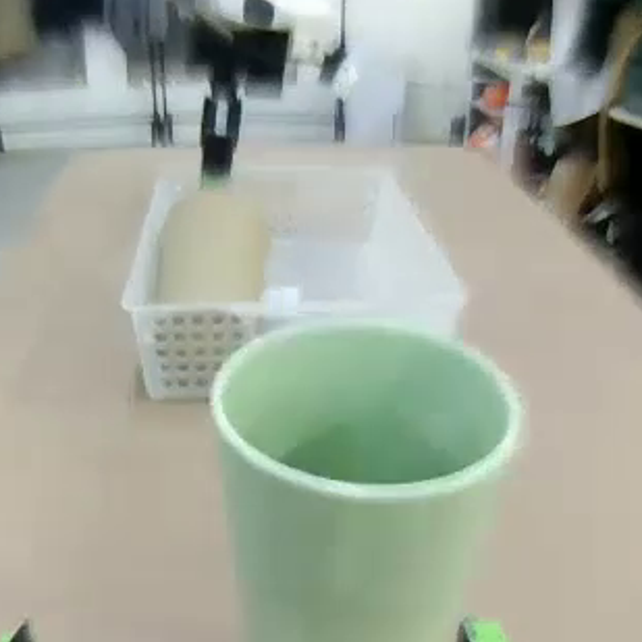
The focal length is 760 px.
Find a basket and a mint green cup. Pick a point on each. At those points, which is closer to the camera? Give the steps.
Basket: pixel (352, 254), depth ≈ 67.9 cm
Mint green cup: pixel (370, 437), depth ≈ 25.6 cm
Compare the depths: 25.6 < 67.9
Answer: mint green cup
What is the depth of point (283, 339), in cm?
23.6
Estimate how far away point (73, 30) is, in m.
3.405
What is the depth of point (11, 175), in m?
3.526
